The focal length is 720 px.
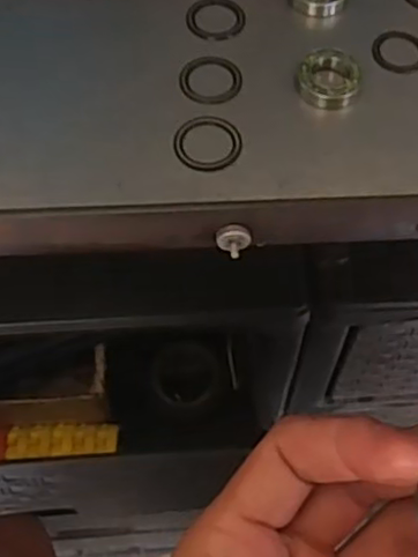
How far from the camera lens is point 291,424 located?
219 millimetres

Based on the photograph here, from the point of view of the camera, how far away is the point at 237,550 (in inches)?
8.41

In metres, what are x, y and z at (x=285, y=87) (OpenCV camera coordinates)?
(0.032, -0.079, 0.290)

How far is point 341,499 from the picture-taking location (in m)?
0.224

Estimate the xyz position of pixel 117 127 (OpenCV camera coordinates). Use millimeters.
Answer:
(-35, -59, 279)

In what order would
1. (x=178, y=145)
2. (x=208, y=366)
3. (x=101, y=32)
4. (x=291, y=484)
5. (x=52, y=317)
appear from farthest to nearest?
(x=208, y=366)
(x=52, y=317)
(x=101, y=32)
(x=178, y=145)
(x=291, y=484)

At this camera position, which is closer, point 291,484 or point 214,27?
point 291,484

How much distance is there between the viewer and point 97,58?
0.296 meters

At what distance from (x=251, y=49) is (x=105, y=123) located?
0.072m

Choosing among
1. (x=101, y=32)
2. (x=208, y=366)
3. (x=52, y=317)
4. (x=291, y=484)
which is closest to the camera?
(x=291, y=484)

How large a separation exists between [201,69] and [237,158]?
0.152 ft

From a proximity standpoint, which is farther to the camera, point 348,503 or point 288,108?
point 288,108

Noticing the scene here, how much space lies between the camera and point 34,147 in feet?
0.899

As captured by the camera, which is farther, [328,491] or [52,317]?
[52,317]

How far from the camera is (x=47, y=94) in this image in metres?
0.287

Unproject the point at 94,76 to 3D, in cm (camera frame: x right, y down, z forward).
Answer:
(-4.7, -8.2, 29.2)

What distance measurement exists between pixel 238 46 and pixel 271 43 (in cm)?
1.5

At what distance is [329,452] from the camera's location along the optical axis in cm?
20.6

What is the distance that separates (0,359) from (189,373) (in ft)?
0.390

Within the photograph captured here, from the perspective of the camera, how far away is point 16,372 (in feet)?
1.502

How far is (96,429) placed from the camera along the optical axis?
45.8cm

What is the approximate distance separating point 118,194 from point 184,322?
13.6 cm

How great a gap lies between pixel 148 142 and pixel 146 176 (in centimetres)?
1.7
